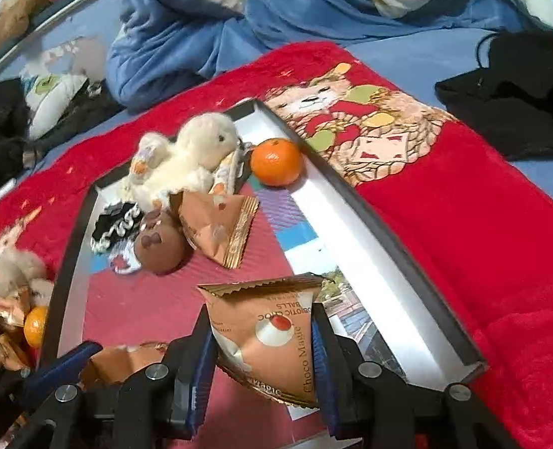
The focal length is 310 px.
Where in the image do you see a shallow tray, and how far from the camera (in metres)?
(364, 244), 0.163 metres

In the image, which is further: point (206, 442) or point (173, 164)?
point (173, 164)

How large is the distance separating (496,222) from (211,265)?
0.181 m

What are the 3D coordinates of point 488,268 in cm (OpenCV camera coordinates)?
(11.1, 2.2, 13.3)

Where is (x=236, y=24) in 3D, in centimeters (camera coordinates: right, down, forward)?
(-8.8, -47.2, 61.2)

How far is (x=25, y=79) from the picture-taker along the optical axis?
882 millimetres

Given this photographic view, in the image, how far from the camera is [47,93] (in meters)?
0.858

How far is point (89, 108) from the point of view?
31.15 inches

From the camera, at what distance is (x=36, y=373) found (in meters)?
0.108

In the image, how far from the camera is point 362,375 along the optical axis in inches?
2.99

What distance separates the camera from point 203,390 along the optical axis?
7.9 centimetres

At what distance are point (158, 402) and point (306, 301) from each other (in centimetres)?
6.1

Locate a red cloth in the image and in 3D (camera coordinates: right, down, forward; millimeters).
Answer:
[514,244], at (132, 10, 133)

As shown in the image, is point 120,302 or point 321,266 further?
point 120,302

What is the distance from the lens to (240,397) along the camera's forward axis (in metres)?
0.127

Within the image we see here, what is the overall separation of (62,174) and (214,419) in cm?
58.3

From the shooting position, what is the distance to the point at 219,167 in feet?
0.784

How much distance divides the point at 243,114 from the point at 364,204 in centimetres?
20.9
